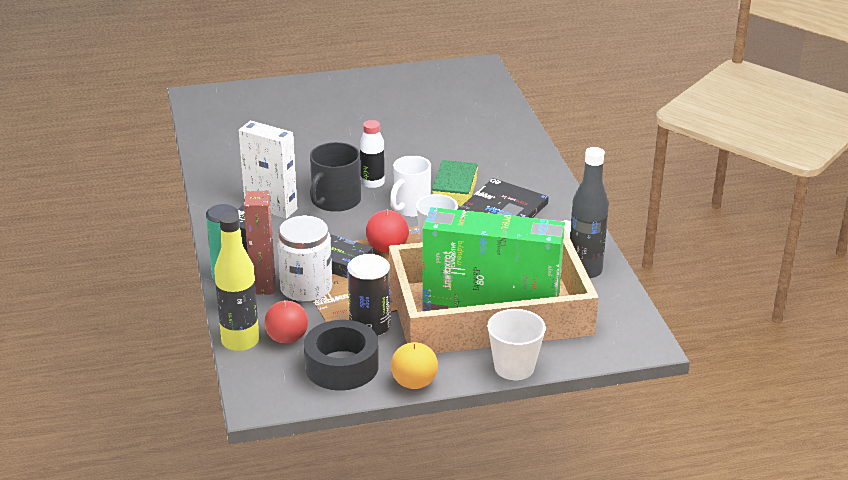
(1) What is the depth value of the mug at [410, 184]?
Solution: Approx. 244 cm
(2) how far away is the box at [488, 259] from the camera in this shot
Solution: Approx. 215 cm
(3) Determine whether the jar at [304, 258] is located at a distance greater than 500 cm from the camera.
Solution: Nope
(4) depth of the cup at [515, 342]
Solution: Approx. 214 cm
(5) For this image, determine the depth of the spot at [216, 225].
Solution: Approx. 223 cm
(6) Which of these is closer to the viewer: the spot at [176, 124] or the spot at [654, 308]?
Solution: The spot at [654, 308]
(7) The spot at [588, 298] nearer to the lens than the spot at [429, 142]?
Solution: Yep
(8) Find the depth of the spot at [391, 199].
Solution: Approx. 243 cm
